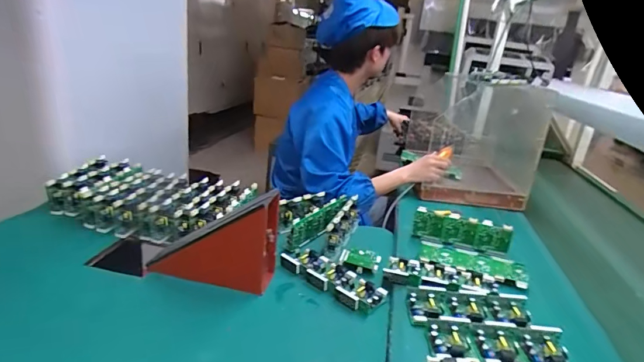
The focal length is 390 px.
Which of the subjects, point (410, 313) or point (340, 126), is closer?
point (410, 313)

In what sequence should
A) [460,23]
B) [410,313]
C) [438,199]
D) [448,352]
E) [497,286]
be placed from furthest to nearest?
[460,23], [438,199], [497,286], [410,313], [448,352]

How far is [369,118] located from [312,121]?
0.459m

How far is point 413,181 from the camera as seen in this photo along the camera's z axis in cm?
106.5

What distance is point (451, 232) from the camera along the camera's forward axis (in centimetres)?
84.3

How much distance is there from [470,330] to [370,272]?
0.713ft

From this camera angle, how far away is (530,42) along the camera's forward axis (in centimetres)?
146.2

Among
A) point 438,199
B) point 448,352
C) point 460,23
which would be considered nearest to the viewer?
point 448,352

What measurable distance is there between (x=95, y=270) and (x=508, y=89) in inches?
47.29

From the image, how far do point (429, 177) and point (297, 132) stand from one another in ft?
1.301

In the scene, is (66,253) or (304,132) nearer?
(66,253)

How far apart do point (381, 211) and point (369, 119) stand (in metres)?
0.358

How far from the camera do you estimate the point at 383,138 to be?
2612 millimetres

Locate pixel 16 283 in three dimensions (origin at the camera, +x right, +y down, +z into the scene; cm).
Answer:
(-51.8, 17.4, 66.0)

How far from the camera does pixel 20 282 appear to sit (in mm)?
664

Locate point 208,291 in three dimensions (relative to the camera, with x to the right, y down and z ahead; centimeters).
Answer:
(-19.8, 19.4, 68.2)

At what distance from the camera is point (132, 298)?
666 millimetres

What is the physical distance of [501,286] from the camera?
27.41 inches

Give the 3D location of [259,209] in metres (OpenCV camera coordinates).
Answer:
(-0.100, 0.046, 0.624)

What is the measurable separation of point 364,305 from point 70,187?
68.9cm

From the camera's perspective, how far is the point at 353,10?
90.6 cm

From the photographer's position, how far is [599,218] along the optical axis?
1.039m

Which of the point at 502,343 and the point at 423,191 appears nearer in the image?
the point at 502,343
